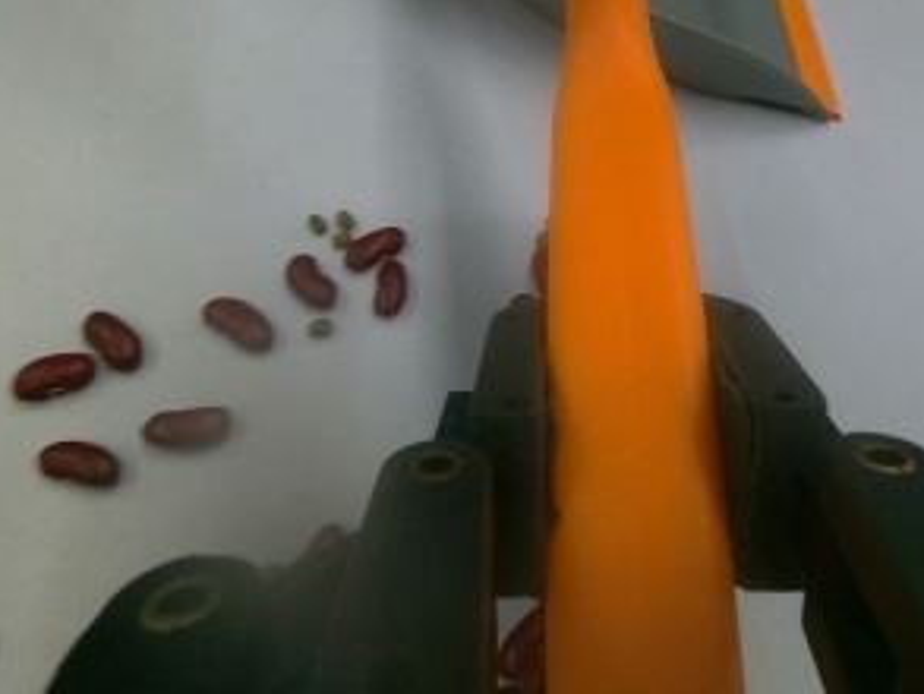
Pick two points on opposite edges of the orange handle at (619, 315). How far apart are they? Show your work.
True size: about 2.1 cm
Endpoints: (547, 315), (701, 315)
Size in the image = 701 - 547 = 154 px
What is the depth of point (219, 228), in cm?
16.5
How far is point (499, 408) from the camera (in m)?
0.077
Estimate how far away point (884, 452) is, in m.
0.071
